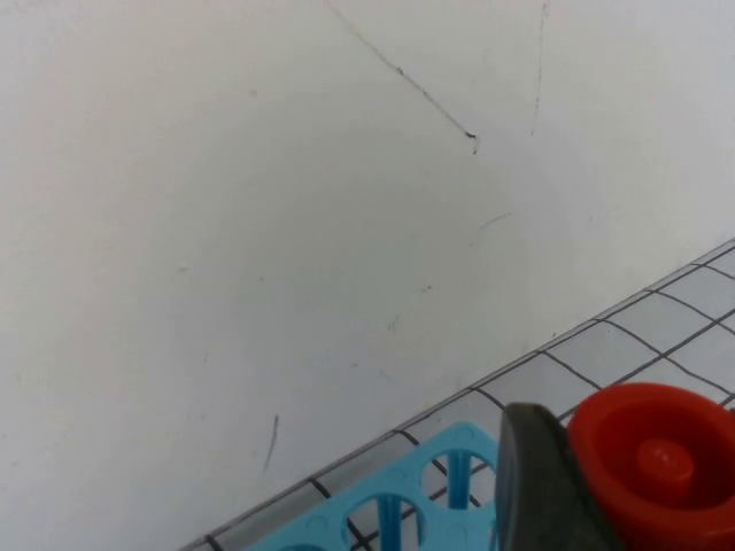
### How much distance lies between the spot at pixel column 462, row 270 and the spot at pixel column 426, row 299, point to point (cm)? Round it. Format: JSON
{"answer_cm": 2}

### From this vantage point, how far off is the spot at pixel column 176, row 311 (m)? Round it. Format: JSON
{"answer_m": 0.25}

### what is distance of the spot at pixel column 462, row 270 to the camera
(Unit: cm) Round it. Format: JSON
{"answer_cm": 33}

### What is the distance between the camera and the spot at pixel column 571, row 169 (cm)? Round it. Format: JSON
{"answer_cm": 35}

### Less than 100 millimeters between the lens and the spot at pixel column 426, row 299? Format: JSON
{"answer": false}

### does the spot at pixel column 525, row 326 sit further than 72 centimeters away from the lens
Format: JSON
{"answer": false}

